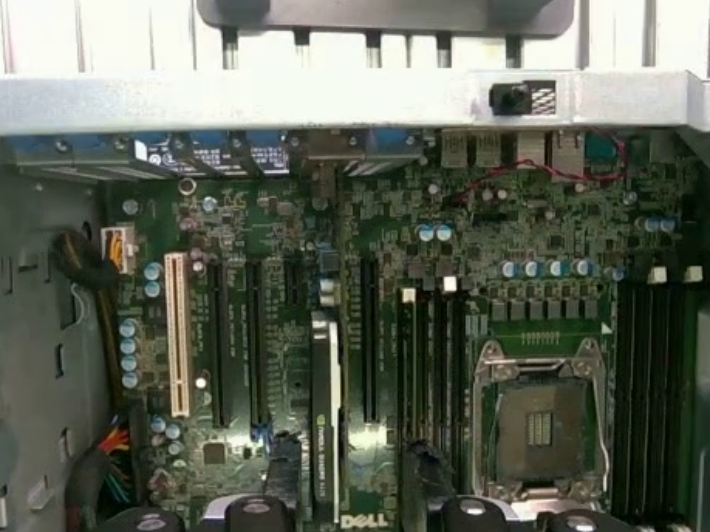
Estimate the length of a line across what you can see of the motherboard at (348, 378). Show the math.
Physical size ≈ 27.4 cm
Endpoints: (123, 382), (619, 375)
Apparent size = √((619 - 123)² + (382 - 375)²) = 496 px
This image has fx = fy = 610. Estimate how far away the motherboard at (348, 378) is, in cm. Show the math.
Distance from the camera = focal length · physical size / apparent size = 610 · 27.4 / 496 = 33.7 cm
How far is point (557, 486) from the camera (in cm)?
34.3
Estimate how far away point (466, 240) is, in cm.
33.1
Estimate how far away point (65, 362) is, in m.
0.275
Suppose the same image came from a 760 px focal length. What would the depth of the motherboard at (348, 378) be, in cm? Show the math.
Distance from the camera = focal length · physical size / apparent size = 760 · 27.4 / 496 = 42.0 cm
